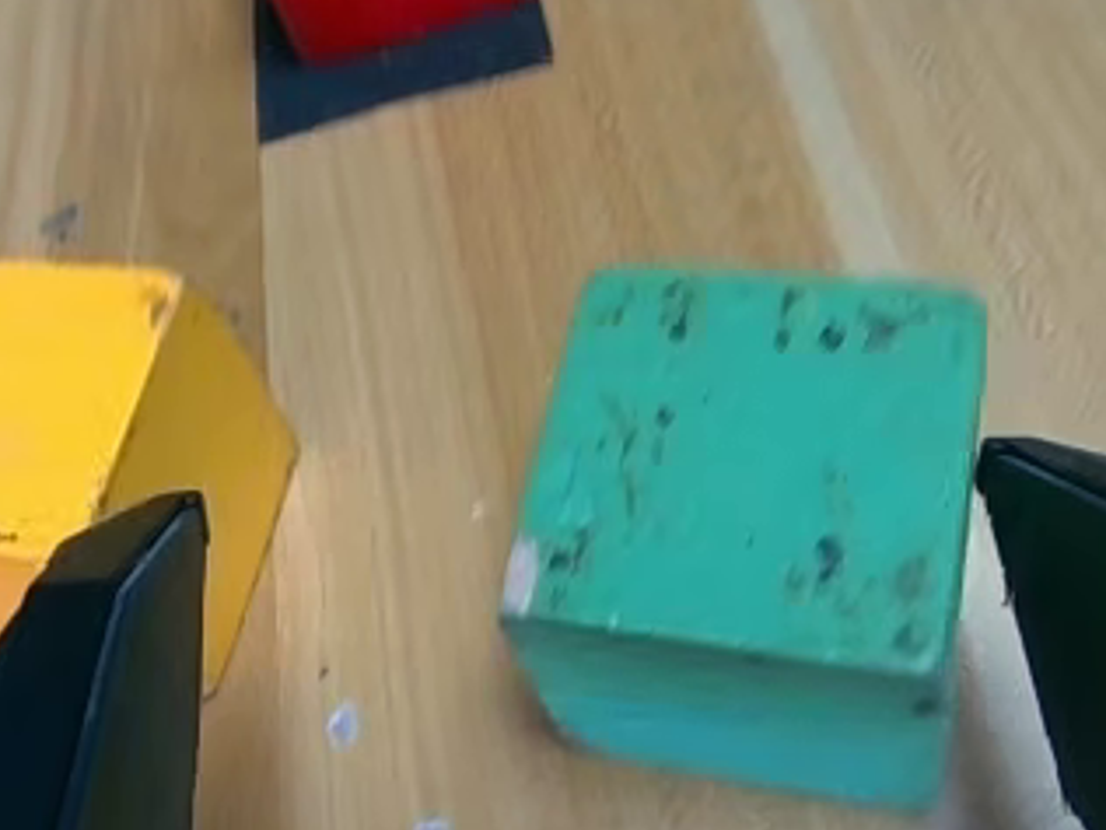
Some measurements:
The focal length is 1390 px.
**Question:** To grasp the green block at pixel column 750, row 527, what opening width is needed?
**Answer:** 3.9 cm

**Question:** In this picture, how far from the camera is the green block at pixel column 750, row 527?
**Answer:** 12.3 cm

